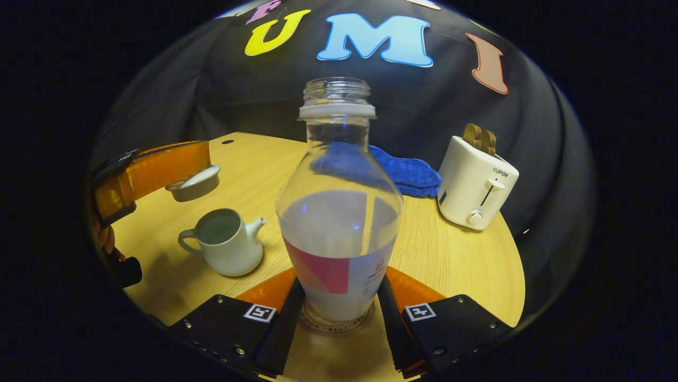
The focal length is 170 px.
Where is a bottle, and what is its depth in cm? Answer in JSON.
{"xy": [340, 198], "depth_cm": 6.7}
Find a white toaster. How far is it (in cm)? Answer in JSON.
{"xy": [479, 175], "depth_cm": 19.8}
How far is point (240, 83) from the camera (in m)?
0.49
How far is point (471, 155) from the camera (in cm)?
20.3
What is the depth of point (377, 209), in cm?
6.9
